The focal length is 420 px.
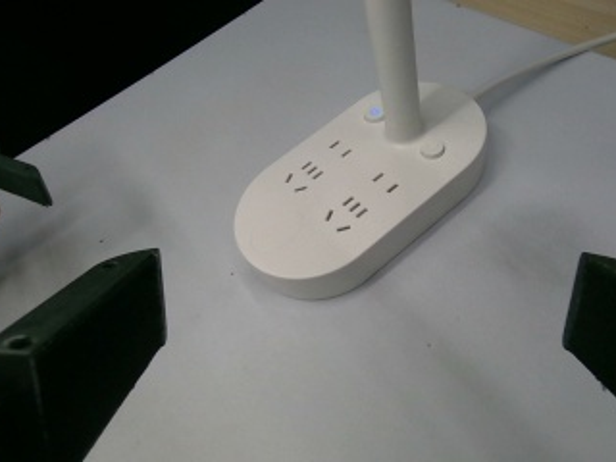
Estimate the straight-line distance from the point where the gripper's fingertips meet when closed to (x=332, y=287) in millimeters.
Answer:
130

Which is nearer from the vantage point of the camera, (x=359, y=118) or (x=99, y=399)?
(x=99, y=399)

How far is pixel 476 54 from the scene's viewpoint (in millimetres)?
333

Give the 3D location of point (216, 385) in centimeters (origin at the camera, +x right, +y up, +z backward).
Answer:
(-5.3, -9.0, -24.2)

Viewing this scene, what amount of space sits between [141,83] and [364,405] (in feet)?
1.334

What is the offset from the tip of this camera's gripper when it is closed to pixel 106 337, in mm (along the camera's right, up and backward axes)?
(-48, -10, 38)

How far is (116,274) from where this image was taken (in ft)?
0.268

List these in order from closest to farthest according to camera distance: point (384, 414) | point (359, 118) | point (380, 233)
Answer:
point (384, 414)
point (380, 233)
point (359, 118)

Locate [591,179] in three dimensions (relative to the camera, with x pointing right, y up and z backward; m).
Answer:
(0.171, 0.031, -0.244)

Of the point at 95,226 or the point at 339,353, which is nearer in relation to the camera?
the point at 339,353

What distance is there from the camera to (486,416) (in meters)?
0.194

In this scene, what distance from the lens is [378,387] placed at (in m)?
0.216

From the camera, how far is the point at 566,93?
286 millimetres

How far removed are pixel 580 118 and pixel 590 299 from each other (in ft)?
0.802

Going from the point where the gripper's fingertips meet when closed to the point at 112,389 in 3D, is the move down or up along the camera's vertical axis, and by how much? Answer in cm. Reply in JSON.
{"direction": "down", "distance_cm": 2.0}

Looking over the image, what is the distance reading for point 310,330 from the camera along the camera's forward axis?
24.4cm

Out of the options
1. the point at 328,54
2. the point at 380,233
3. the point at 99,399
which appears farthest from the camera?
the point at 328,54

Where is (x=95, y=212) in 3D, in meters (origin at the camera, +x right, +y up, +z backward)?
(-0.181, 0.016, -0.359)

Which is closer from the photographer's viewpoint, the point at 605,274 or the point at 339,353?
the point at 605,274

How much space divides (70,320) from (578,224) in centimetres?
25.3

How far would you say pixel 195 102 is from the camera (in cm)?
40.7

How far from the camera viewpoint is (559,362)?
7.76 inches

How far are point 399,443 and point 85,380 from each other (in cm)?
17.1

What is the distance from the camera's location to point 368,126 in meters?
0.280

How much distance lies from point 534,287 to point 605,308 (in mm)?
156

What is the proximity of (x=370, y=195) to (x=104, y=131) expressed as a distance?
309 mm

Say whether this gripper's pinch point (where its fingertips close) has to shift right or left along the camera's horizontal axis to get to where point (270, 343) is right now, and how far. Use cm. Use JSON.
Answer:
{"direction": "left", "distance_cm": 3.4}
